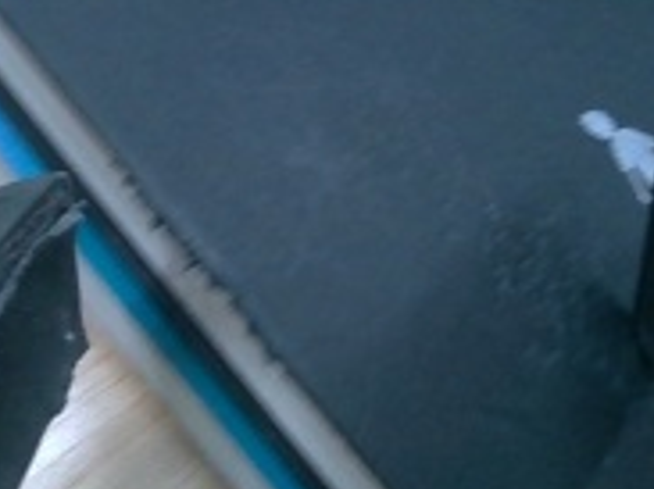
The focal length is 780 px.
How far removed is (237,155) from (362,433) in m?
0.034

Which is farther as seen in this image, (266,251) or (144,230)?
(144,230)

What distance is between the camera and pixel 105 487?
148mm

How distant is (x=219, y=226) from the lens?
8.6 cm

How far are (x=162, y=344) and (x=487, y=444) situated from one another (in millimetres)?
61

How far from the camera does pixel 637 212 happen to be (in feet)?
0.334

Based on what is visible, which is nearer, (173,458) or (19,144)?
(19,144)

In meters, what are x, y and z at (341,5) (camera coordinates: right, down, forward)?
(0.002, -0.033, 0.105)

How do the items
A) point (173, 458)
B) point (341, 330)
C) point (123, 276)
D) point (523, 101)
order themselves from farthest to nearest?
point (173, 458) > point (123, 276) > point (523, 101) > point (341, 330)

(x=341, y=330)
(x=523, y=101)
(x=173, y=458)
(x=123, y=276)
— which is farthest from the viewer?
(x=173, y=458)

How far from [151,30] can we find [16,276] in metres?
0.036

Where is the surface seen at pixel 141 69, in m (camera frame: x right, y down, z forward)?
(-0.023, -0.021, 0.092)

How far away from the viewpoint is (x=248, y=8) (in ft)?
0.327

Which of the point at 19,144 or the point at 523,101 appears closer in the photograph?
the point at 523,101

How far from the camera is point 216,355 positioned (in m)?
0.126

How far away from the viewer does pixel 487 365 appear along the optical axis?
87 mm

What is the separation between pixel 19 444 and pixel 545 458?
5.4 cm

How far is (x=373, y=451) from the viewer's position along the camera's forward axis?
0.080 m

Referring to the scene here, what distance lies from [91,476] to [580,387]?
98 mm

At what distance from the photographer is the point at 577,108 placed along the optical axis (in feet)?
0.352

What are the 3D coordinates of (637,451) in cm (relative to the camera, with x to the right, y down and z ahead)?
(3.3, 2.2, 8.8)

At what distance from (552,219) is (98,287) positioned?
0.251 feet

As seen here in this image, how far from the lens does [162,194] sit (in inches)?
3.37
